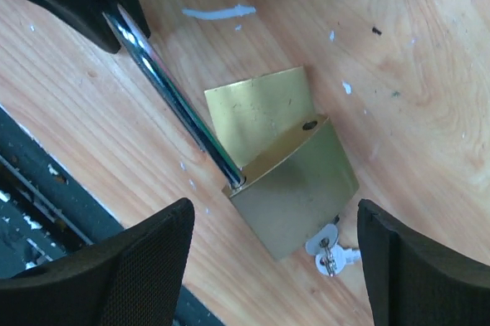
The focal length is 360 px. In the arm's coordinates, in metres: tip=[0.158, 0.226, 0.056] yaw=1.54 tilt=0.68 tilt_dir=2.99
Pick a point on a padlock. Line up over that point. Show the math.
Padlock: pixel (274, 149)
Going straight down, the gripper lands at: (275, 208)
Gap right in the picture ≈ 0.000 m
Gap up in the picture ≈ 0.023 m
Picture right, in the arm's axes = (cos(yaw), sin(yaw)) = (cos(1.54), sin(1.54)) = (0.031, 1.000)
Picture up, in the arm's axes = (-sin(yaw), cos(yaw)) = (-1.000, 0.031)
Move = gap right · picture right + gap up · picture up = 0.000 · (0.031, 1.000) + 0.023 · (-1.000, 0.031) = (-0.023, 0.001) m
New position = tip + move = (0.158, 0.226) + (-0.023, 0.001) = (0.135, 0.227) m
Distance to move = √((-0.023)² + 0.001²) = 0.023 m
Lined up to begin with (within 0.02 m)? 0.023 ≥ 0.02, so no
